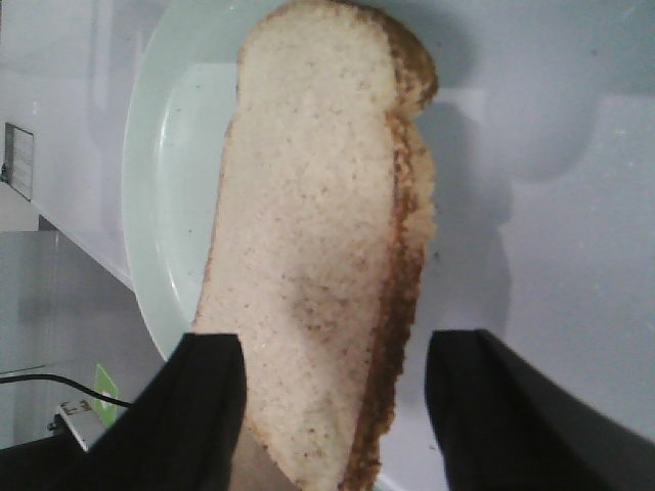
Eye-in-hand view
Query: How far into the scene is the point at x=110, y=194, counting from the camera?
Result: The depth is 36.5 cm.
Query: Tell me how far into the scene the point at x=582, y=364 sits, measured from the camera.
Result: About 13.2 cm.
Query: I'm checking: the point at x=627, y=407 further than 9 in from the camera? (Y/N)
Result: N.
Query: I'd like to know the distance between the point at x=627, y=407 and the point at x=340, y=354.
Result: Roughly 7.1 cm.
